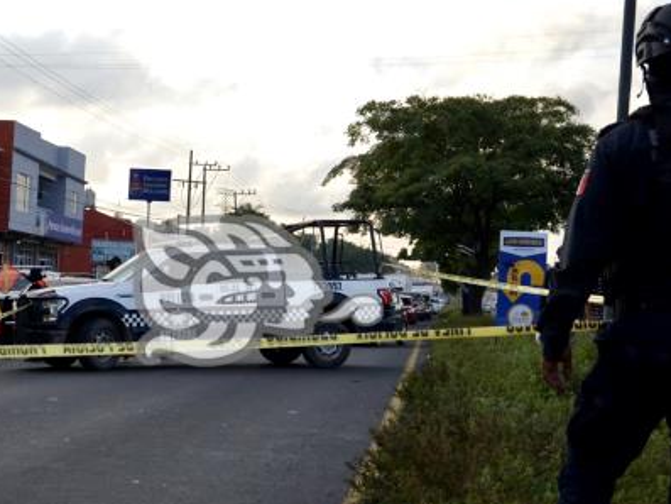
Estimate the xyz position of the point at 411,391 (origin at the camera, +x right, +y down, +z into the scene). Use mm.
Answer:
(701, 1290, 11346)

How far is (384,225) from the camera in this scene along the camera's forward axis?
49409 mm

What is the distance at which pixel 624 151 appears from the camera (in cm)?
373

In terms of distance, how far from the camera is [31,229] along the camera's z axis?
57.1 metres

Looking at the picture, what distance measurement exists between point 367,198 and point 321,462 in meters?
42.1

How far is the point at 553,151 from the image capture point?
47967mm

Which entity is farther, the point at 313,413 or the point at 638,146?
the point at 313,413

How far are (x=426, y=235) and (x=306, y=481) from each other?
135 ft

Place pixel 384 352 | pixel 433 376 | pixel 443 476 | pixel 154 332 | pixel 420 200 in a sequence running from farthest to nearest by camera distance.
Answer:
pixel 420 200 → pixel 384 352 → pixel 154 332 → pixel 433 376 → pixel 443 476

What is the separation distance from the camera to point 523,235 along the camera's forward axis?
2613 centimetres

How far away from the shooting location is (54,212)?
205 feet

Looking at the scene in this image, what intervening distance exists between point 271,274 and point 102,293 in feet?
8.05

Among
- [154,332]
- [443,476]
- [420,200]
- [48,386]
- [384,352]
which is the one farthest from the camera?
[420,200]

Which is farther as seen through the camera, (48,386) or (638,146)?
(48,386)

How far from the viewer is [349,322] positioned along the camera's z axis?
63.7 feet

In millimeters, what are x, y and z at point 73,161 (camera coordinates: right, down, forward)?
(-14071, -4866, 65227)

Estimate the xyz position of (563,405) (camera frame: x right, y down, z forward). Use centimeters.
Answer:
(180, 121, 977)

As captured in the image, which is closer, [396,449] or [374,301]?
[396,449]

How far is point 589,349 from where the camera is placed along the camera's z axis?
13356 mm

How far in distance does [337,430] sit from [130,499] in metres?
4.05

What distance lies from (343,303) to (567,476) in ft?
51.3

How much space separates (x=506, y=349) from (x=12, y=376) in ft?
21.6

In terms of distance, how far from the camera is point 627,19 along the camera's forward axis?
1459 centimetres
